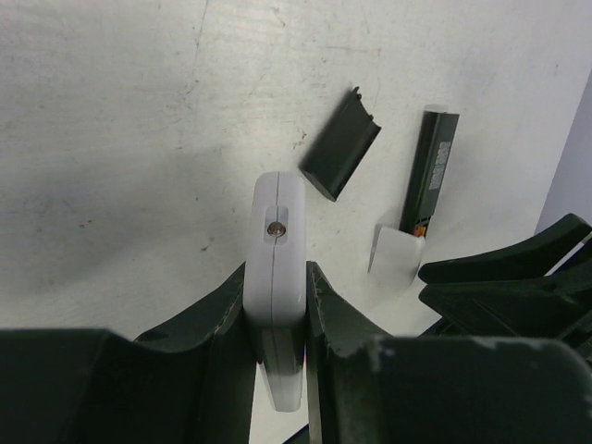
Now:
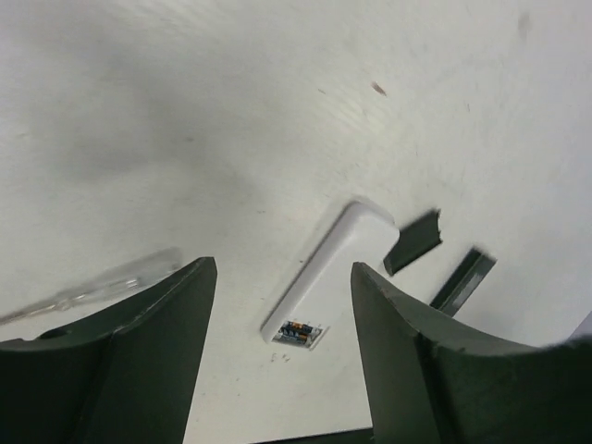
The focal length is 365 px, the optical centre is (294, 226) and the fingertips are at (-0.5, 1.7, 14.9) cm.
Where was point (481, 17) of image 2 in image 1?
out of view
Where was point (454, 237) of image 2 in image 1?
[395, 110]
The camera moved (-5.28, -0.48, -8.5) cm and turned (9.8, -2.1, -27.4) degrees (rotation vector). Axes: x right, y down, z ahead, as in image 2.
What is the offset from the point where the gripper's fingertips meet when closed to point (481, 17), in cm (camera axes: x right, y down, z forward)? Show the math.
Same point in image 1: out of view, so can't triangulate
Estimated depth ≈ 23.9 cm
Right of the camera ≈ 12.5 cm
Down from the camera ≈ -13.9 cm
From the fingertips = (right, down, depth) - fingertips = (12.5, -13.9, 23.9) - (-0.5, 1.7, 14.9) = (13.0, -15.6, 9.0) cm
Between the fingers? no
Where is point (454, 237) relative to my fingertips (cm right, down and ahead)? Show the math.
Same point in image 1: (395, 110)
Lens distortion: small
Without the rotation = (395, 110) rotated by (-9.8, 2.1, 27.4) degrees = (433, 233)
Parallax in x = 433 - 454 = -21 px
Pixels from centre = 433 - 294 = 139 px
Depth = (focal length × move right - pixels from centre × move ahead) / parallax = (365 × (-5.28) - 139 × (-8.5)) / (-21) = (-1927.2 - (-1181.5)) / (-21) = -745.7 / (-21) = 35.5 cm
Right of the camera ≈ 15.7 cm
Down from the camera ≈ 1.1 cm
From the fingertips = (right, down, depth) - fingertips = (15.7, 1.1, 35.5) - (-0.5, 1.7, 14.9) = (16.2, -0.6, 20.6) cm
Between the fingers? no
